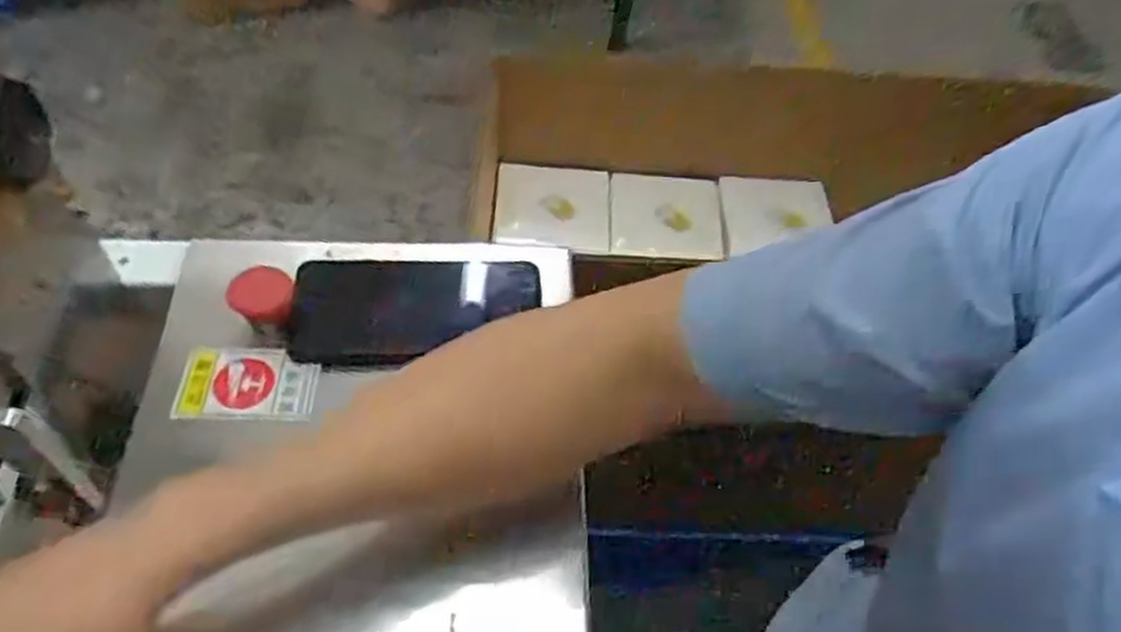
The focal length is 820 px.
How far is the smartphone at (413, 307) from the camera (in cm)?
53.9
